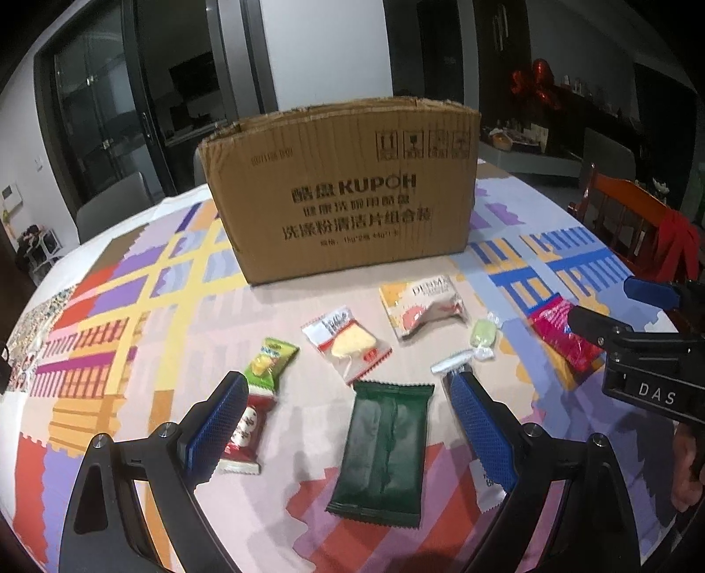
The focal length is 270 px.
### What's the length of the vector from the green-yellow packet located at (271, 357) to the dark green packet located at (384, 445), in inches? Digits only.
4.0

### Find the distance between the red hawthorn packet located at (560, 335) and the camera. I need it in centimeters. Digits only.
16.6

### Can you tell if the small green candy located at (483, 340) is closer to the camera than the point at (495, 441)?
no

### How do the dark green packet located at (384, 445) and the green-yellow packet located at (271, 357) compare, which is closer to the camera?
dark green packet

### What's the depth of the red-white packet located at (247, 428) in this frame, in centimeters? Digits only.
15.2

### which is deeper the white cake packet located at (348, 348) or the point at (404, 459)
white cake packet located at (348, 348)

